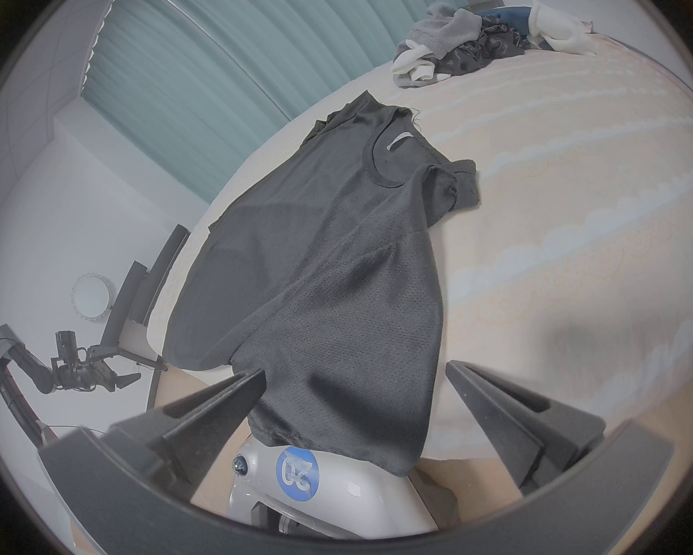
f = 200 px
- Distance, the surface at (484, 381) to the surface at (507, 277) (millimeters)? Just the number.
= 51
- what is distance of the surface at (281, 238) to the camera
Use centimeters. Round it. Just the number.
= 22
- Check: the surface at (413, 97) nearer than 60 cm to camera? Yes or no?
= yes
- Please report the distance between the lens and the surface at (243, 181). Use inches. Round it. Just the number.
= 27
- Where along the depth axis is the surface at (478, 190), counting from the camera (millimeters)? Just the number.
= 109
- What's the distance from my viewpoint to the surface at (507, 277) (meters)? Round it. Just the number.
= 0.08
